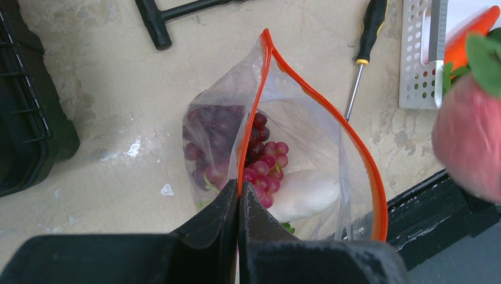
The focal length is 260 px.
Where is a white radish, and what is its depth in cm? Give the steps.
Pixel: (304, 195)
Opposite edges: (273, 200), (339, 186)
Span in the image = sqrt((339 - 273)**2 + (200 - 186)**2) = 67 px
Physical span ~ 7.4 cm
Distance from the camera = focal length * physical span / span in the image = 260 * 7.4 / 67 = 28.7 cm
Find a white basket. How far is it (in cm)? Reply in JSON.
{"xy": [417, 76], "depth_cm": 37.3}
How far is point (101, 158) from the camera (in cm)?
32.8
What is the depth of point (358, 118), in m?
0.399
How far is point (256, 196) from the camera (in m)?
0.116
